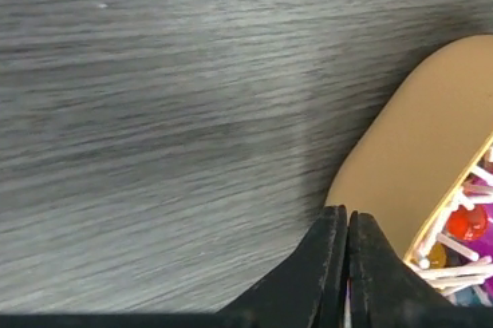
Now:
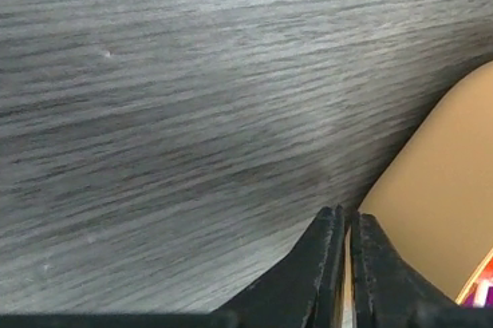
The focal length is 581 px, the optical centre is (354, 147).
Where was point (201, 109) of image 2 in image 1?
[186, 63]
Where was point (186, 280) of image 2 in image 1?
[179, 221]
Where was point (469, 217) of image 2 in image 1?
[427, 170]
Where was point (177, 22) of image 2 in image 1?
out of view
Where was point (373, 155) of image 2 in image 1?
[353, 125]
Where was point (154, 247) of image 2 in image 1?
[149, 184]
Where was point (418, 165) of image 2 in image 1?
[389, 130]
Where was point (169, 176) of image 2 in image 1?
[160, 120]
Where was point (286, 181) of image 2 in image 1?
[268, 139]
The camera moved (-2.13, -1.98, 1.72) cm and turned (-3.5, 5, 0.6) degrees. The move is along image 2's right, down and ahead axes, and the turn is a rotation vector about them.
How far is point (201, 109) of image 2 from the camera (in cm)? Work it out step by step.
Match in image 1: (186, 63)
Lens distortion: small
Corrected for the turn = (186, 63) rotated by (3.5, -5, -0.6) degrees = (126, 25)
Disparity in y = 25 - 109 = -84 px
Pixels from centre = 25 - 147 = -122 px
Depth = (focal length × move down - pixels from centre × move ahead) / disparity = (581 × (-1.98) - (-122) × 1.72) / (-84) = (-1150.38 - (-209.84)) / (-84) = -940.54 / (-84) = 11.2 cm
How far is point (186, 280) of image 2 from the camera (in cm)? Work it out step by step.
Match in image 1: (179, 221)
Lens distortion: small
Corrected for the turn = (179, 221) rotated by (3.5, -5, -0.6) degrees = (124, 189)
Disparity in y = 189 - 280 = -91 px
Pixels from centre = 189 - 147 = 42 px
Depth = (focal length × move down - pixels from centre × move ahead) / disparity = (581 × (-1.98) - 42 × 1.72) / (-91) = (-1150.38 - 72.24) / (-91) = -1222.62 / (-91) = 13.4 cm
